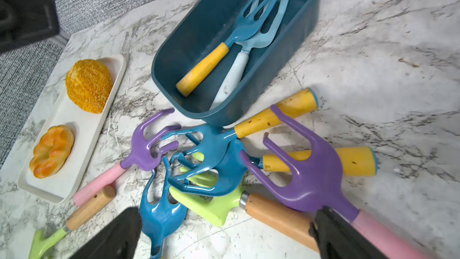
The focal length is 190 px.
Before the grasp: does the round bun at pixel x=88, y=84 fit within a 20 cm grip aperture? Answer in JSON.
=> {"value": true}
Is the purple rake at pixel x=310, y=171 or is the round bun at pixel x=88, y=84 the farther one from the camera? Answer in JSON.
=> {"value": "round bun"}
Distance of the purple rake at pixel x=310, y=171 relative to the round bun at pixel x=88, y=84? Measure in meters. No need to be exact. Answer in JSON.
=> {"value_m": 0.43}
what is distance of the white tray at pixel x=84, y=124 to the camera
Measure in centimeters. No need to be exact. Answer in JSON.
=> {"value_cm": 42}
